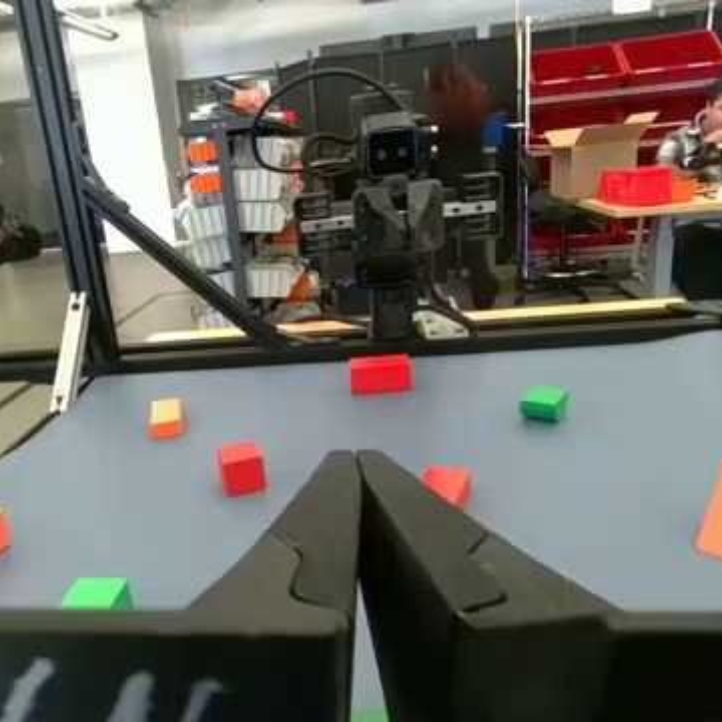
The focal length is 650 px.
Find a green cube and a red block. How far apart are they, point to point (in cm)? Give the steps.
Green cube: at (97, 592), depth ≈ 34.0 cm
Red block: at (378, 372), depth ≈ 63.7 cm
Difference in the image plane ≈ 21.9 cm
Depth difference = 63.7 - 34.0 = 29.7 cm
Straight-line distance = sqrt(difference in the image plane^2 + depth difference^2) = sqrt(21.9^2 + 29.7^2) = 36.9 cm
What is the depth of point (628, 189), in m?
2.257
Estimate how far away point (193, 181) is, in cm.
265.2
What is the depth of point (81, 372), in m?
0.778
